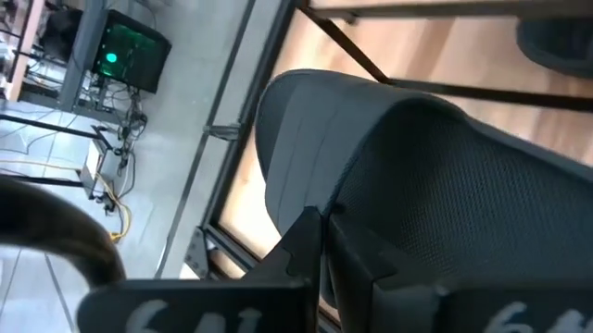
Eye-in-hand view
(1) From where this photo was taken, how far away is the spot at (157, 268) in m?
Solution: That's 2.12 meters.
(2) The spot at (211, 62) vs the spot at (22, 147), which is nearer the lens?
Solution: The spot at (211, 62) is in front.
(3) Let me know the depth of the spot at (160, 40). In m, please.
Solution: About 2.44 meters from the camera.
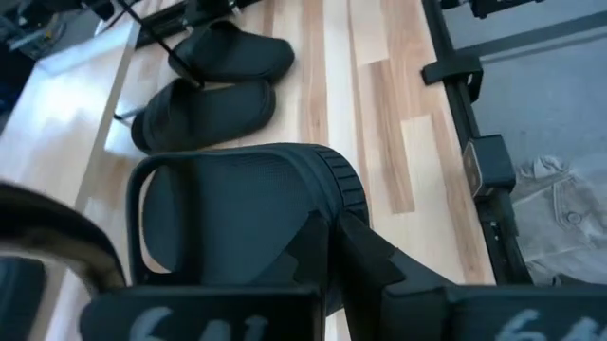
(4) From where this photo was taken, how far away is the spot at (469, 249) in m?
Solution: That's 0.28 meters.
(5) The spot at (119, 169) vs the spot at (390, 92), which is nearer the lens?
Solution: The spot at (390, 92) is in front.
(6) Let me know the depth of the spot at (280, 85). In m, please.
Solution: About 0.46 meters from the camera.
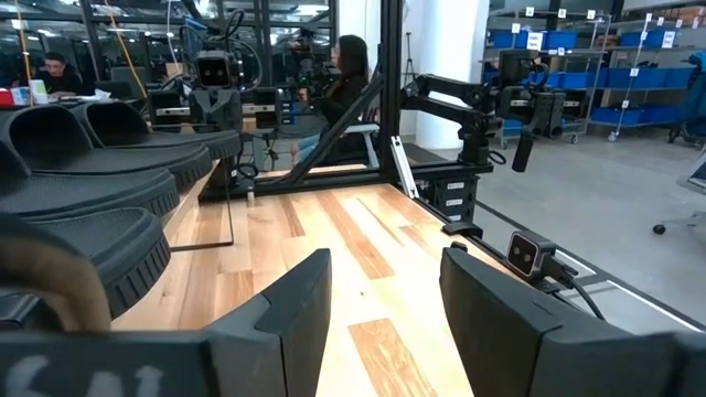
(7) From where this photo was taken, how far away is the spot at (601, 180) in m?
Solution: That's 3.90 meters.
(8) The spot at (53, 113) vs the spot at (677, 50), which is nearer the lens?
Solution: The spot at (53, 113) is in front.
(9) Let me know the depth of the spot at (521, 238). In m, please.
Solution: About 0.44 meters from the camera.
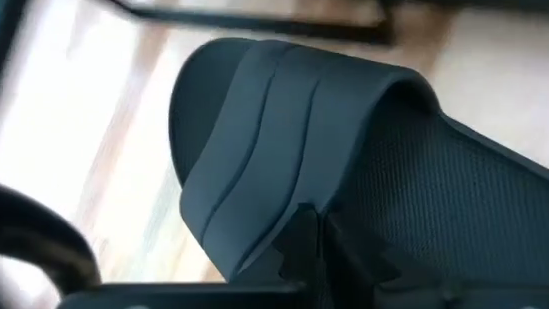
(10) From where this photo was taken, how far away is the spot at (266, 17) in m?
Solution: That's 0.18 meters.
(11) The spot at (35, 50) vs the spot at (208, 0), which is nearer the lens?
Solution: The spot at (208, 0) is in front.
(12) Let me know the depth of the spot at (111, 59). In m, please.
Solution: About 0.25 meters from the camera.
